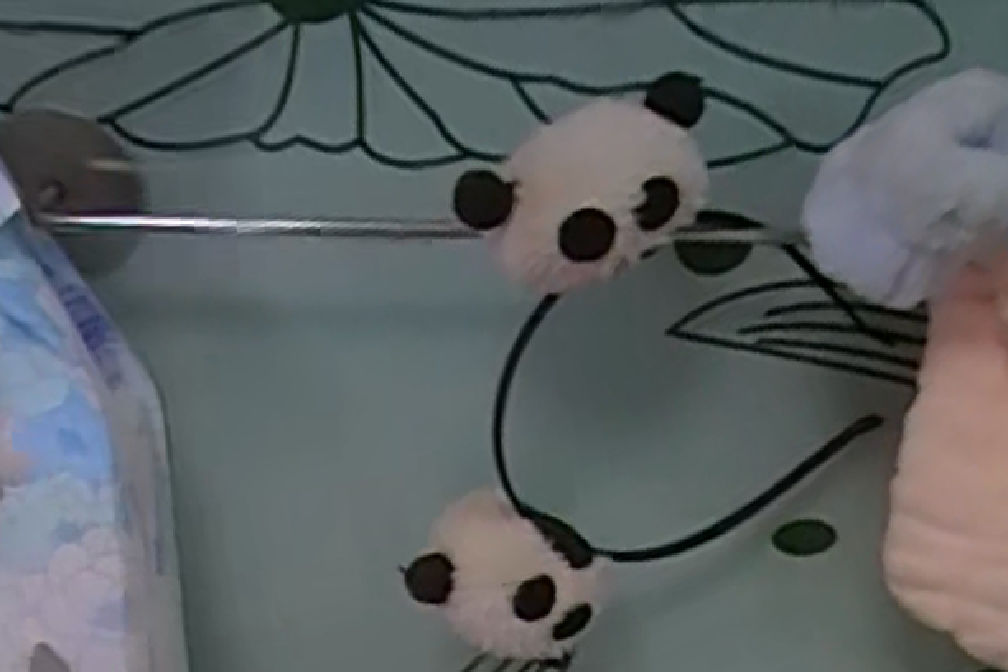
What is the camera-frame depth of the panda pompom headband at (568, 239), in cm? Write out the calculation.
Edge pixels: (487, 654), (868, 416)
True size parallel to the image plane: about 13.5 cm
Size in pixels = sqrt((868 - 487)^2 + (654 - 416)^2) = 449 px
Focal length: about 1290 px
Distance from the camera = focal length * true size / size in pixels = 1290 * 13.5 / 449 = 38.8 cm
